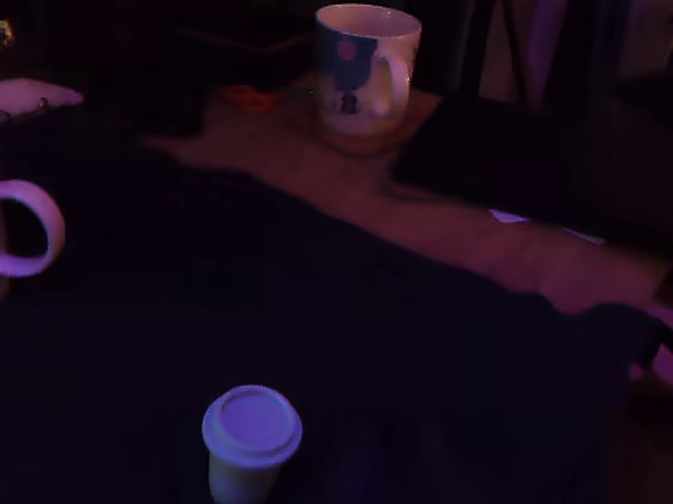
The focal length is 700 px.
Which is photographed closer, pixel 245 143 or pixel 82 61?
pixel 245 143

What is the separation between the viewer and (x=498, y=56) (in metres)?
1.319

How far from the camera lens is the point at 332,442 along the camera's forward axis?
30.1 cm

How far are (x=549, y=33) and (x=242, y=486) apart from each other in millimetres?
1776

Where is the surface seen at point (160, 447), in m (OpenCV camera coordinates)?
(-0.073, 0.082, 0.292)

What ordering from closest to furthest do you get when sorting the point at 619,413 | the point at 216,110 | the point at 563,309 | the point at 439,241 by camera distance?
the point at 619,413 → the point at 563,309 → the point at 439,241 → the point at 216,110

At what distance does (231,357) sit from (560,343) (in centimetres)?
17.1

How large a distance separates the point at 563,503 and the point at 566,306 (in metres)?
0.150

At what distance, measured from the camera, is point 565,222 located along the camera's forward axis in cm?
48.3

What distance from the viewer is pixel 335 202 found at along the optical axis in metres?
0.488

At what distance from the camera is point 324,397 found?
32.3 cm

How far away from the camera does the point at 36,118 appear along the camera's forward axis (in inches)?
21.13

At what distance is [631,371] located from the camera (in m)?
0.344

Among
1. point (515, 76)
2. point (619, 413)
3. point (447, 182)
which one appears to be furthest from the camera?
point (515, 76)

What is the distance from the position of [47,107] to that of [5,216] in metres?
0.222

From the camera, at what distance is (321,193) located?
497 mm

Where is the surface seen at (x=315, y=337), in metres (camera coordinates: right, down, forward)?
(-0.011, 0.044, 0.358)

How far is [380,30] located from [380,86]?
6.1 cm

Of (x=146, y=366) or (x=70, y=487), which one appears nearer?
(x=70, y=487)

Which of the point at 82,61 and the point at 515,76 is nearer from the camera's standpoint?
the point at 82,61

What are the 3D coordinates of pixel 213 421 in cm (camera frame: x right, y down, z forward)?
(-4.6, 6.3, 25.9)

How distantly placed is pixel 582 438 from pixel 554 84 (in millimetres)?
1700

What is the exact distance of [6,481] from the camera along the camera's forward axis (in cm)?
27.3
